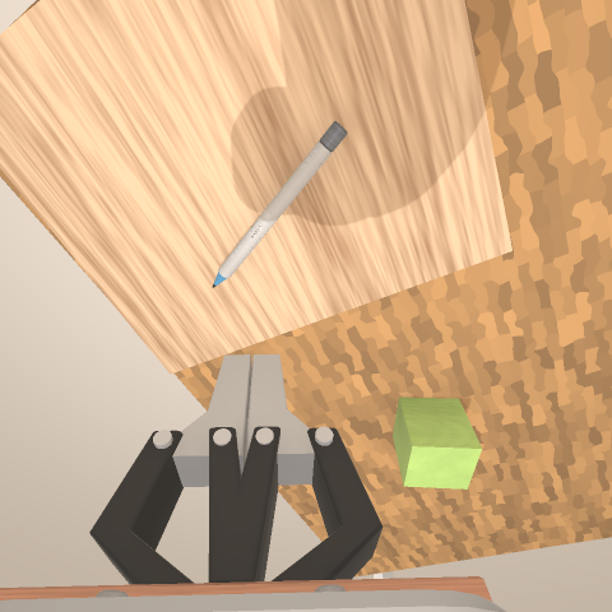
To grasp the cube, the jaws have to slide right.
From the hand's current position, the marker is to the right.
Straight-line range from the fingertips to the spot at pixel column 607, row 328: 31.4 centimetres.
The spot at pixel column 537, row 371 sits 30.2 centimetres from the gripper's fingertips.
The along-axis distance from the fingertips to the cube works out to 8.3 centimetres.
